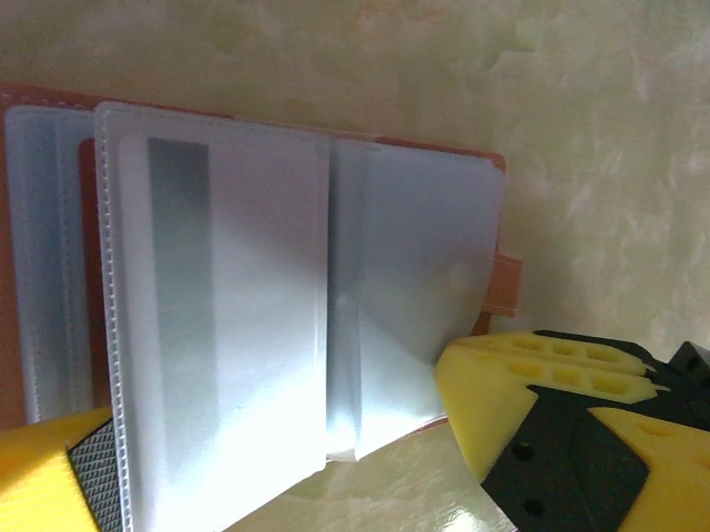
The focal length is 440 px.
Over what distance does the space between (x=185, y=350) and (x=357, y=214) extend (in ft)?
0.189

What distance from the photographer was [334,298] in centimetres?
12.2

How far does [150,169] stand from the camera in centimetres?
7.9

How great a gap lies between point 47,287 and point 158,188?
0.036m

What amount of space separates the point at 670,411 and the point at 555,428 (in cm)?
2.9

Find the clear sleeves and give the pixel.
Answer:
(399, 288)

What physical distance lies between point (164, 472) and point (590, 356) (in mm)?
135

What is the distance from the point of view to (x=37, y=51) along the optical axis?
9.1cm

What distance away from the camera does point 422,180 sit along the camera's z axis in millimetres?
131

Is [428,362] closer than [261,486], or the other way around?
[261,486]

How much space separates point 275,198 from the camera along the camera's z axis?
3.88 inches

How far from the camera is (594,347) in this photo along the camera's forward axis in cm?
15.1

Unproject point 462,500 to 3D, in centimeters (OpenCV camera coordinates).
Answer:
(4.6, 10.1, 18.6)

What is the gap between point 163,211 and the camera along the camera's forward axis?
0.082 metres

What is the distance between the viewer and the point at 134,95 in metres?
0.102

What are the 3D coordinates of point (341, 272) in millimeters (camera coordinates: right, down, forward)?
(-4, 2, 122)

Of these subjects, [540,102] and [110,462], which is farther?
[540,102]

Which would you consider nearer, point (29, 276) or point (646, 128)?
point (29, 276)
